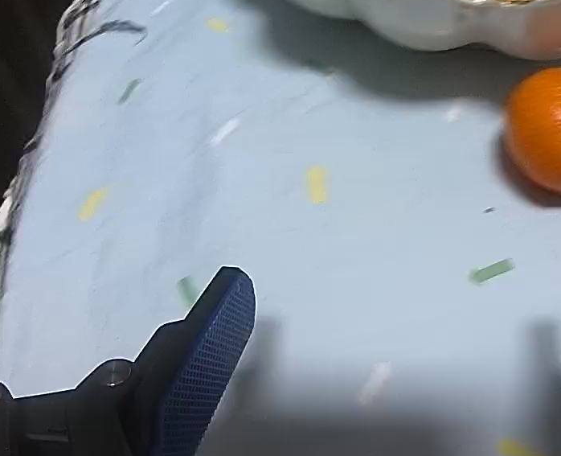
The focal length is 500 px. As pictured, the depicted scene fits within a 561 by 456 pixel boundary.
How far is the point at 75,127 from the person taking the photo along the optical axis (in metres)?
0.219

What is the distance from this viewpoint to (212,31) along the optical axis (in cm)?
23.9

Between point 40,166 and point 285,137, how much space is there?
11.8 centimetres

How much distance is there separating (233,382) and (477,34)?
14.5 centimetres

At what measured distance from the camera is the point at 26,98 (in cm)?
46.1

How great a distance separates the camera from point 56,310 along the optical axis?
17.6cm

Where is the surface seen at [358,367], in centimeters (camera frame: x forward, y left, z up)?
(14.6, -2.2, -4.3)

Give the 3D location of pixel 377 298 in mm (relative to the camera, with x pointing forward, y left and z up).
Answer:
(155, -30, -23)

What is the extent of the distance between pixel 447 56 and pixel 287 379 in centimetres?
15.0

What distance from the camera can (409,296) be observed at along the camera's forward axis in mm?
153

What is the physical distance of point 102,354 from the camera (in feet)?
0.541

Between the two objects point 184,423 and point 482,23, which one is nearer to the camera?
point 184,423

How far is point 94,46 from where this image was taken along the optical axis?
25.0 centimetres

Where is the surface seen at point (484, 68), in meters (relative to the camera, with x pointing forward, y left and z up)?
(0.191, -0.087, 0.068)

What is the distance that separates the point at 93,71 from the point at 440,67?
17.6 cm

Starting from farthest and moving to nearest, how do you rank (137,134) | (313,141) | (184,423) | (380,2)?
(137,134) > (313,141) > (380,2) > (184,423)

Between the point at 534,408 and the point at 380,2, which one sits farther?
the point at 380,2

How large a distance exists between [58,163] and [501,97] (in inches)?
7.78

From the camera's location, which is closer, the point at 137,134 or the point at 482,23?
the point at 482,23

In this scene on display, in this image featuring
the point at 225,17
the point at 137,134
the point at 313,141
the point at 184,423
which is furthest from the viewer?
the point at 225,17

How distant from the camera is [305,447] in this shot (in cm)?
13.8

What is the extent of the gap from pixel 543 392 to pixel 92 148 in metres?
0.201

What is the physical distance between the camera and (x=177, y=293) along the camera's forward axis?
0.171 meters
